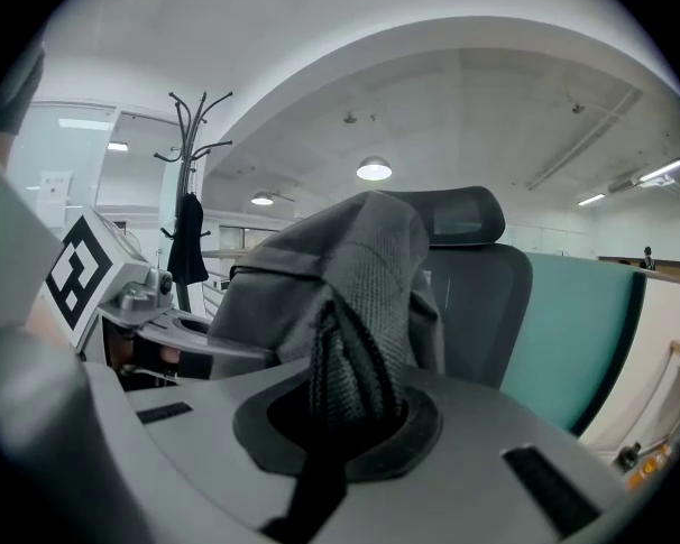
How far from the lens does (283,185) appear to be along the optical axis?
4.188m

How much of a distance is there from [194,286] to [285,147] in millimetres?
3045

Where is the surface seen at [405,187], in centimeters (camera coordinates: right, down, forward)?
(183.5, -236.7, 429.2)

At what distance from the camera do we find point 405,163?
3353mm

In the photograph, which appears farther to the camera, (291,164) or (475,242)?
(291,164)

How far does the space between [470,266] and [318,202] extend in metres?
5.218

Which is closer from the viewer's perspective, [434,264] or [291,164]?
[434,264]

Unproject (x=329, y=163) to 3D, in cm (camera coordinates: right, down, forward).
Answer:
(-25.1, -250.8, 351.1)

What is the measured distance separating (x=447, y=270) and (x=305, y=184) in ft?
16.009

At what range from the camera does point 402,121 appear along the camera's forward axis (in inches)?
85.45

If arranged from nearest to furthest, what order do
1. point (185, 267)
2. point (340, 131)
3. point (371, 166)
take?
point (185, 267), point (371, 166), point (340, 131)

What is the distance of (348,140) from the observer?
274.4cm

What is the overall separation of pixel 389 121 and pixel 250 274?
11.064 ft

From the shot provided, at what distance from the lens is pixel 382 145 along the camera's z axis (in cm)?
285.2

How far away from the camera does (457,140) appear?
7.780 feet

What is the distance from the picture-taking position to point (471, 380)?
0.914 feet

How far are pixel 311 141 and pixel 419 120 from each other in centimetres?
197.7

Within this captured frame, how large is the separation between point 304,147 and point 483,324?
3.859 meters

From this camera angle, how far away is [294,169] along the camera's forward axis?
12.324 ft

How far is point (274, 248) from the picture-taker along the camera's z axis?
5.32 inches

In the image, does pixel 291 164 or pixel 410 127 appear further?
pixel 291 164

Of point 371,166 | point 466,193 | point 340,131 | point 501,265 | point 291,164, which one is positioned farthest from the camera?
point 291,164

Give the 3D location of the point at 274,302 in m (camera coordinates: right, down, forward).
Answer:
(-0.053, 0.025, 0.132)
